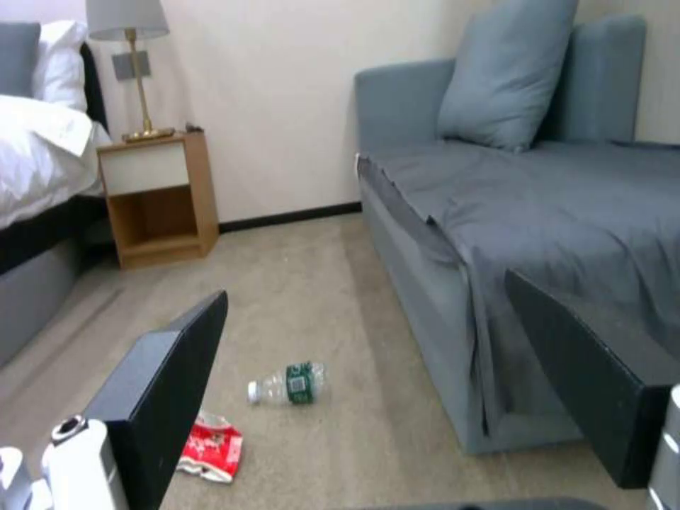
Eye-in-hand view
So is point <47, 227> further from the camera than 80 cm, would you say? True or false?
true
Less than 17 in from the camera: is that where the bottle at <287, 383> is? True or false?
false
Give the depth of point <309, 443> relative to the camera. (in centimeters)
69.2 cm
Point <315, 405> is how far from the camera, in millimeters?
781 mm
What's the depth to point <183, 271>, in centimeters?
156.3 cm
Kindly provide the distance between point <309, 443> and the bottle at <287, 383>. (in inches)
4.6 in
